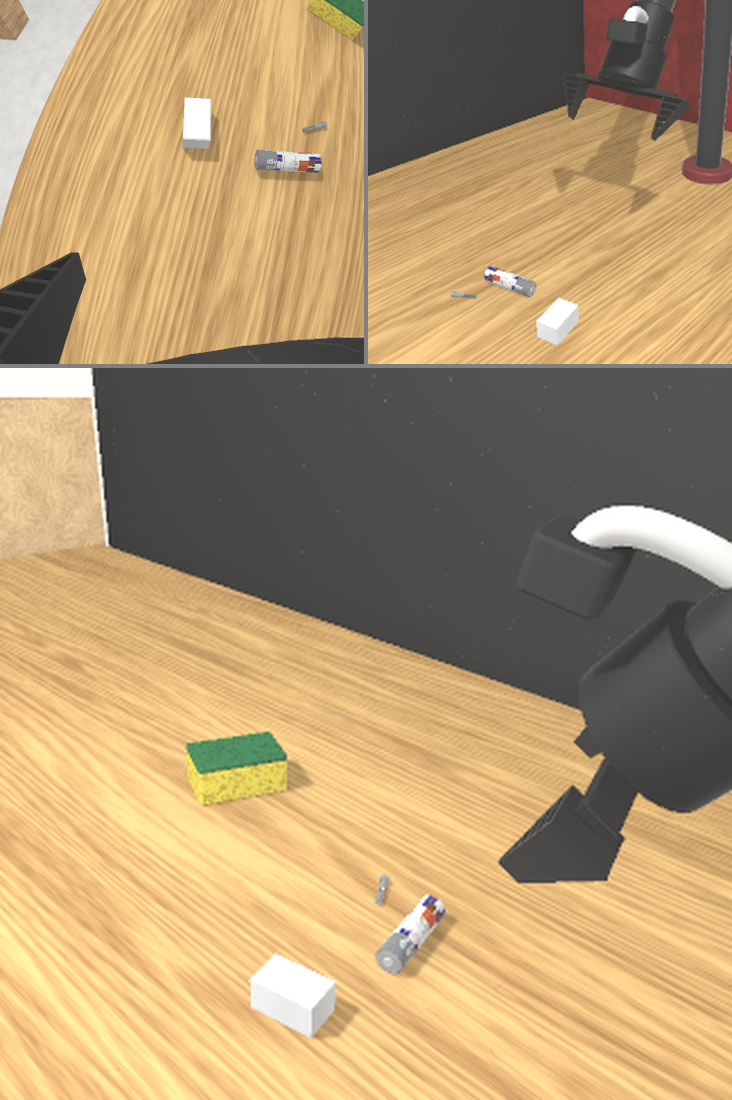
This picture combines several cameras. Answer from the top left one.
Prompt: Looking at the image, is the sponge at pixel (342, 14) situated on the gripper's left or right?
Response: right

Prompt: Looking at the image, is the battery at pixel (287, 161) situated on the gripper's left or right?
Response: right

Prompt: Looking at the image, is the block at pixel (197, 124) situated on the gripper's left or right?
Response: left

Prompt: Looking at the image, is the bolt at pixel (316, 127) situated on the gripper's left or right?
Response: right

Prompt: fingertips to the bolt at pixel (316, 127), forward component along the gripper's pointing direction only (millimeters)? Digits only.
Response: 255

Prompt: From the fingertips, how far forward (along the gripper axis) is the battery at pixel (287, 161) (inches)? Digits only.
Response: 8.3

